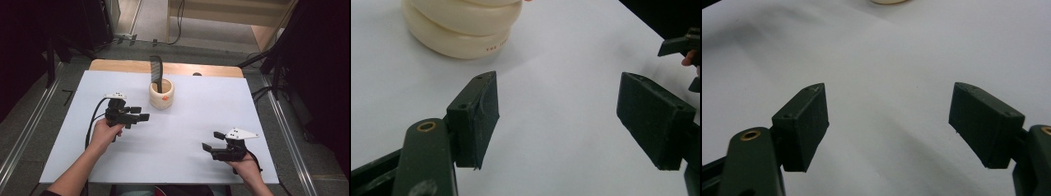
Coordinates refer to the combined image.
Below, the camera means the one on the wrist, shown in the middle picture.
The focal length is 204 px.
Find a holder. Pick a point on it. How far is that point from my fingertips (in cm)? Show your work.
Where the fingertips would meet: at (555, 87), depth ~ 11.2 cm
Holder: at (463, 10), depth ~ 15.1 cm
Ahead = object depth - fingertip depth = 15.1 - 11.2 = 3.9 cm
Right of the fingertips ~ -6.5 cm
Down from the fingertips ~ -5.6 cm
Total distance = sqrt(ahead**2 + right**2 + down**2) = sqrt(3.9**2 + (-6.5)**2 + (-5.6)**2) = 9.4 cm
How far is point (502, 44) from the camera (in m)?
0.209
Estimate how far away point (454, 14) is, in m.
0.152
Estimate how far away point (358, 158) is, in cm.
12.4
